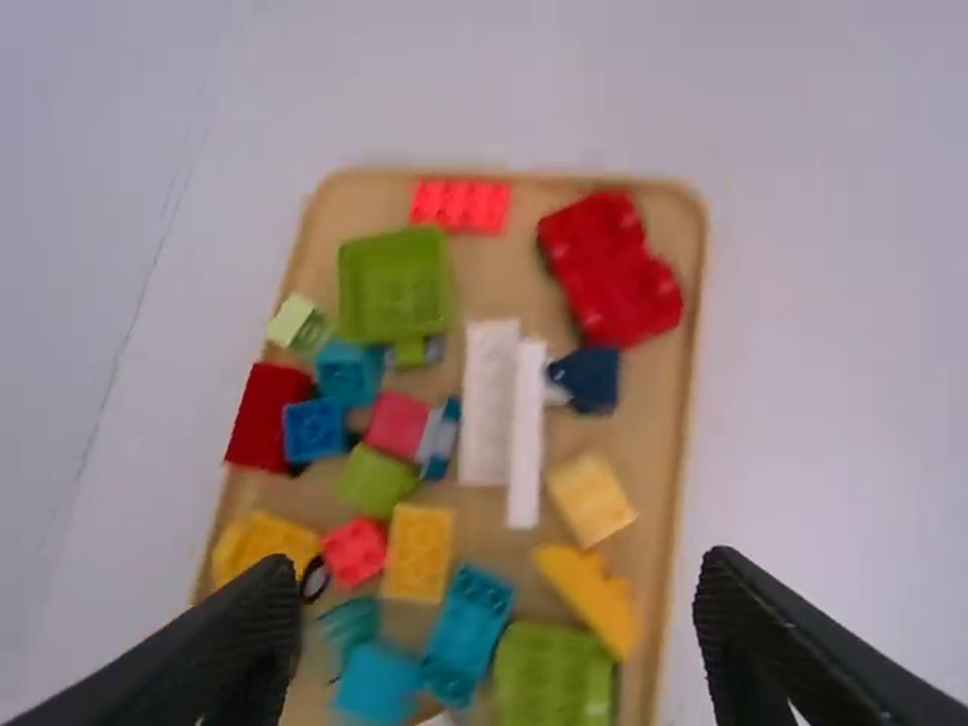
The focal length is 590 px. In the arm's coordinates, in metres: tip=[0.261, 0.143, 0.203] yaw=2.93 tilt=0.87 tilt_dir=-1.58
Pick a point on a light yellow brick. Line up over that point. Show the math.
Light yellow brick: at (590, 501)
Spot straight below the gripper: (601, 602)
Offset right in the picture ≈ -0.004 m
Offset up in the picture ≈ 0.050 m
Picture right, in the arm's axes = (cos(yaw), sin(yaw)) = (cos(2.93), sin(2.93)) = (-0.978, 0.210)
Picture up, in the arm's axes = (-sin(yaw), cos(yaw)) = (-0.210, -0.978)
Move = offset right * picture right + offset up * picture up = -0.004 * (-0.978, 0.210) + 0.050 * (-0.210, -0.978) = (-0.007, -0.050) m
Goal = tip + move = (0.261, 0.143) + (-0.007, -0.050) = (0.254, 0.093) m
Length of the move = sqrt((-0.007)^2 + (-0.050)^2) = 0.050 m
Lined up before the move (within 0.02 m)? 0.050 >= 0.02, so no
